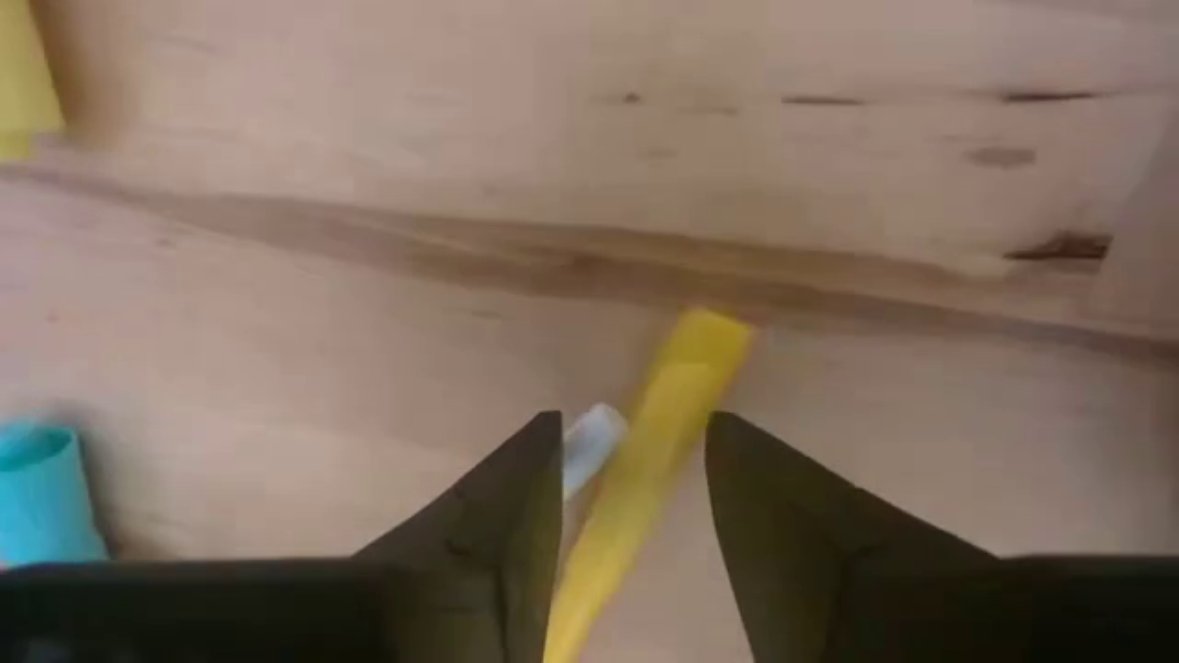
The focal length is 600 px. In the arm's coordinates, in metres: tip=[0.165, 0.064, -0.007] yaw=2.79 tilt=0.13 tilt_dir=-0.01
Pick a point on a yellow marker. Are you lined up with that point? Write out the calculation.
Yellow marker: pixel (643, 481)
Spot straight below the gripper: (642, 428)
Offset right in the image ~ 0.001 m
Offset up in the image ~ -0.011 m
Image right, in the arm's axes = (cos(yaw), sin(yaw)) = (cos(2.79), sin(2.79)) = (-0.939, 0.344)
Image up, in the arm's axes = (-sin(yaw), cos(yaw)) = (-0.344, -0.939)
Move = offset right * image right + offset up * image up = 0.001 * (-0.939, 0.344) + (-0.011) * (-0.344, -0.939) = (0.003, 0.011) m
New position = tip + move = (0.165, 0.064) + (0.003, 0.011) = (0.168, 0.075) m
Length of the move = sqrt(0.003**2 + 0.011**2) = 0.011 m
Lined up (within 0.02 m)? 0.011 < 0.02, so yes
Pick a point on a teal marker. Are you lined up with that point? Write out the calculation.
Teal marker: pixel (37, 496)
Spot straight below the gripper: (642, 428)
Offset right in the image ~ -0.122 m
Offset up in the image ~ -0.018 m
Image right, in the arm's axes = (cos(yaw), sin(yaw)) = (cos(2.79), sin(2.79)) = (-0.939, 0.344)
Image up, in the arm's axes = (-sin(yaw), cos(yaw)) = (-0.344, -0.939)
Move = offset right * image right + offset up * image up = -0.122 * (-0.939, 0.344) + (-0.018) * (-0.344, -0.939) = (0.121, -0.025) m
New position = tip + move = (0.165, 0.064) + (0.121, -0.025) = (0.286, 0.039) m
Length of the move = sqrt(0.121**2 + (-0.025)**2) = 0.124 m
Lined up (within 0.02 m)? 0.124 >= 0.02, so no
